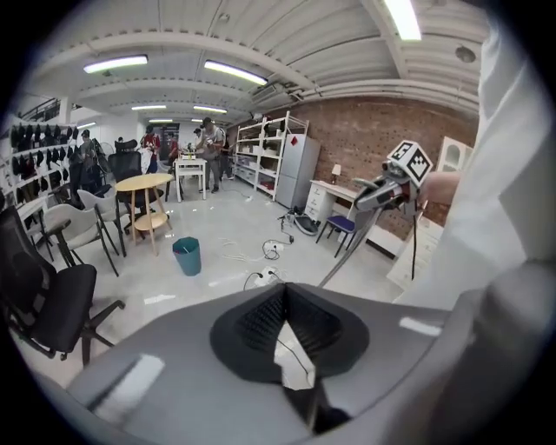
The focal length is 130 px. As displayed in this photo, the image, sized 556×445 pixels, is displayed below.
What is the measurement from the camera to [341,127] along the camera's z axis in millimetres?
2054

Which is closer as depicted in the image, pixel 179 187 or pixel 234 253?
pixel 234 253

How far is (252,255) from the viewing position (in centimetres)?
137.5

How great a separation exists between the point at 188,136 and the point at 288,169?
5434mm

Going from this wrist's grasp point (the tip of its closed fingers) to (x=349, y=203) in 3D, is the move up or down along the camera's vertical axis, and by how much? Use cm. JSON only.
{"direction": "up", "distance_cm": 37.8}

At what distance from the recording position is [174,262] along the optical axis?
1.016 meters

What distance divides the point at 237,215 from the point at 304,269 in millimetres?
1403

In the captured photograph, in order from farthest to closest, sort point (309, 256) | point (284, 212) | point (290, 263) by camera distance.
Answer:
1. point (284, 212)
2. point (309, 256)
3. point (290, 263)

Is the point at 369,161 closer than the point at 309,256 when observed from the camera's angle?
No

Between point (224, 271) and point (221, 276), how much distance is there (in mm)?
66

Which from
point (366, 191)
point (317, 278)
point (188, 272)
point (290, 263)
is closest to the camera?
point (366, 191)

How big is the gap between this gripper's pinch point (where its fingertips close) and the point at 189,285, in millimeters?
1172

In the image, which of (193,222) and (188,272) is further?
(193,222)

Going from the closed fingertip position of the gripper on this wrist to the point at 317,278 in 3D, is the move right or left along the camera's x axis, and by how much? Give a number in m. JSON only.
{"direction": "right", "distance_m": 0.362}

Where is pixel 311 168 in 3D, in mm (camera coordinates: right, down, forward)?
(636, -1108, 2563)

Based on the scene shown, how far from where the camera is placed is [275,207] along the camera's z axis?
8.946ft

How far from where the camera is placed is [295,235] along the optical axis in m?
1.899

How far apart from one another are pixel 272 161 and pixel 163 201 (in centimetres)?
278.0

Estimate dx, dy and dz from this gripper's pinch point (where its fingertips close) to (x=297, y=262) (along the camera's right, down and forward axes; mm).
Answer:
(177, 399, 1281)

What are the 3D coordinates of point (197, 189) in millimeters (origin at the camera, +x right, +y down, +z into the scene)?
(-2024, -776, 2843)

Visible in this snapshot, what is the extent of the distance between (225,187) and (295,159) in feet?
6.822

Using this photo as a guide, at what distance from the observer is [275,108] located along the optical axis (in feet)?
10.522

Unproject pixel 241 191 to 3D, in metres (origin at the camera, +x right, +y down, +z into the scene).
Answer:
(-1.002, -0.779, 3.274)

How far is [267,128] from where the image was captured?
9.114ft

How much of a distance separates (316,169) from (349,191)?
1014mm

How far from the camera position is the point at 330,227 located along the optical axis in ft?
7.684

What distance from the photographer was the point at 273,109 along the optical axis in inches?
130.65
